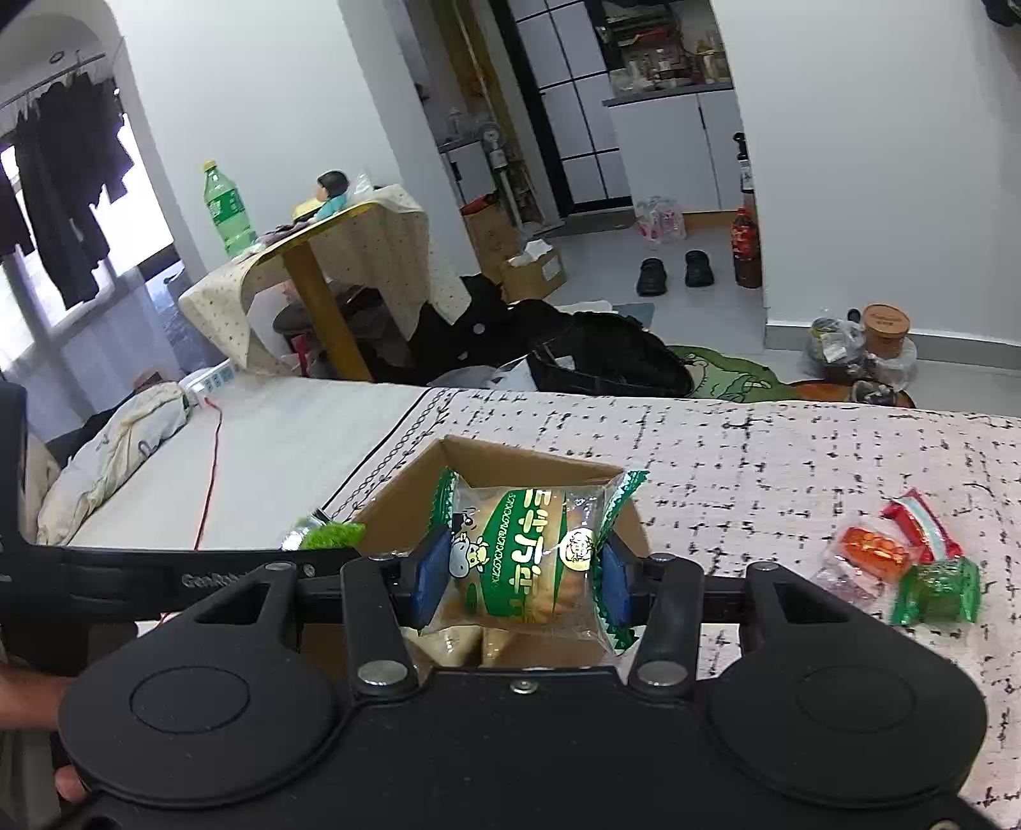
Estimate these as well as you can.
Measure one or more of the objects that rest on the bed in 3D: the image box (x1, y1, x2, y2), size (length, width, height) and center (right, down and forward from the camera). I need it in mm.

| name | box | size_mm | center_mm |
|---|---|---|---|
| orange wrapped snack | [838, 527, 913, 583] | [51, 21, 30] | [226, 91, 225] |

